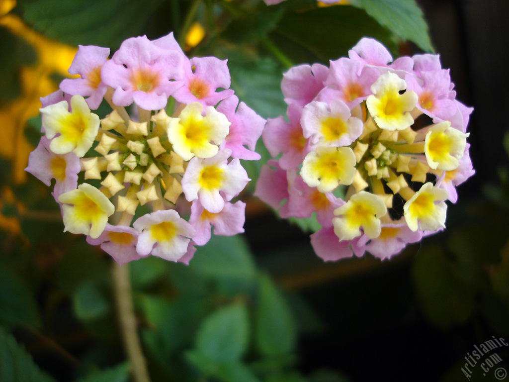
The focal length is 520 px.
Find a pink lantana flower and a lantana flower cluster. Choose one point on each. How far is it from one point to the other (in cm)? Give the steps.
Pink lantana flower: at (143, 73), depth ≈ 7.2 cm
Lantana flower cluster: at (146, 149), depth ≈ 7.6 cm
Offset across the image ≈ 1.0 cm
Depth offset = 7.6 - 7.2 = 0.4 cm
Distance = sqrt(offset across the image^2 + depth offset^2) = sqrt(1.0^2 + 0.4^2) = 1.1 cm
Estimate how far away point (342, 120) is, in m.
0.072
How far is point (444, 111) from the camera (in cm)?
7.7
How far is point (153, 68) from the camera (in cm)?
7.2
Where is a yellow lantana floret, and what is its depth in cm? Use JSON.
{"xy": [197, 131], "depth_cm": 7.1}
